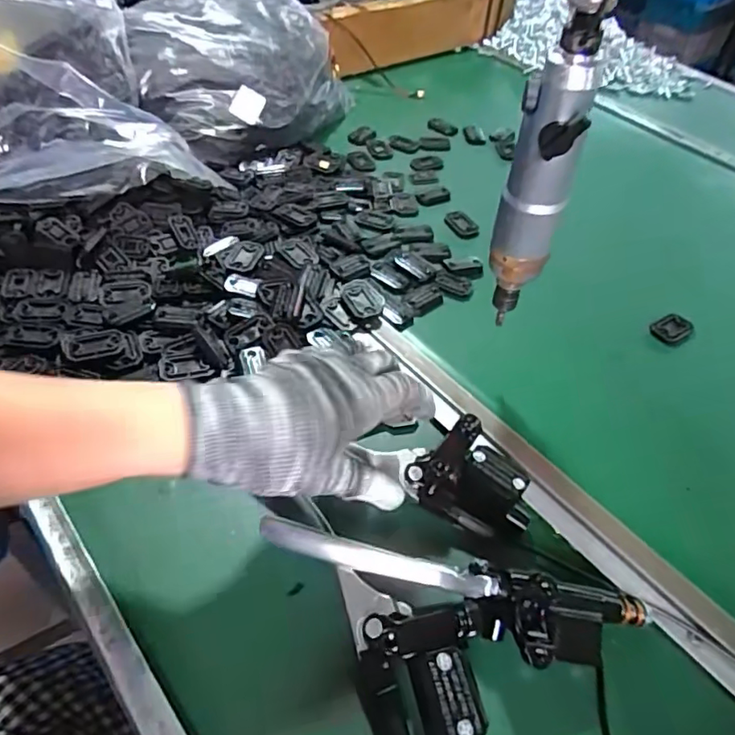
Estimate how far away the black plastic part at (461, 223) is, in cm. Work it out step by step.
Edge pixels: (448, 212), (474, 238)
Actual span ≈ 4.0 cm
Span in the image = sqrt((474 - 448)^2 + (238 - 212)^2) = 37 px
Focal length ≈ 570 px
Depth = focal length * actual span / span in the image = 570 * 4.0 / 37 = 61.6 cm
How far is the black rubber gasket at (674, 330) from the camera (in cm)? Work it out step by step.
Edge pixels: (648, 329), (694, 329)
Actual span ≈ 4.4 cm
Span in the image = 694 - 648 = 46 px
Depth = focal length * actual span / span in the image = 570 * 4.4 / 46 = 54.5 cm
